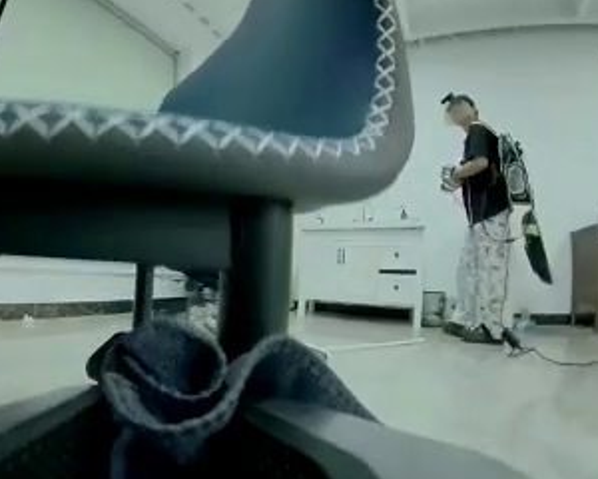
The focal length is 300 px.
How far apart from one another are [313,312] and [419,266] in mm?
1001

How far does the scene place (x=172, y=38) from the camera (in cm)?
253.5

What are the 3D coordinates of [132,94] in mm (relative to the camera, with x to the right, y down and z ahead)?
(-1346, -1298, 2179)

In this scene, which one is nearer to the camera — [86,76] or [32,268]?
[32,268]

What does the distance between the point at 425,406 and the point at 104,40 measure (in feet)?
9.884

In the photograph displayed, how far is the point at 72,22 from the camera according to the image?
154.2 centimetres

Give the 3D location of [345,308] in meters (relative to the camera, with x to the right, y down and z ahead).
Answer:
(0.457, 0.643, 2.976)

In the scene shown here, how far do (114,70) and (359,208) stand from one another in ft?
8.485

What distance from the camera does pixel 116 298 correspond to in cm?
177.7

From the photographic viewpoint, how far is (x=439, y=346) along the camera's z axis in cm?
175.0

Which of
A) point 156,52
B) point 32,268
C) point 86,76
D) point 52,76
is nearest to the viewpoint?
point 32,268

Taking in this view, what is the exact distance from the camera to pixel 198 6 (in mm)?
2505

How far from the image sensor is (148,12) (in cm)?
212.2

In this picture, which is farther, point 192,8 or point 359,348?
point 192,8

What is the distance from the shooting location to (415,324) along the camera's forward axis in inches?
96.75

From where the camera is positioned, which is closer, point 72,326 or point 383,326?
point 72,326

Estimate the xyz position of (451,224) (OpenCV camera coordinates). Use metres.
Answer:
(1.391, -0.132, 2.858)

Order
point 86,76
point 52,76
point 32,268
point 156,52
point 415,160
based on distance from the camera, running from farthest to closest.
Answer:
point 415,160 > point 156,52 > point 86,76 > point 52,76 > point 32,268

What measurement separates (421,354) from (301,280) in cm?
138.6

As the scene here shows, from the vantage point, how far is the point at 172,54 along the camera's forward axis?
2.683 m

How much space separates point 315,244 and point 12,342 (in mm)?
2364

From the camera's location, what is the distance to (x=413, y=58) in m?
3.115

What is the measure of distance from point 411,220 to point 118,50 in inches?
110.22
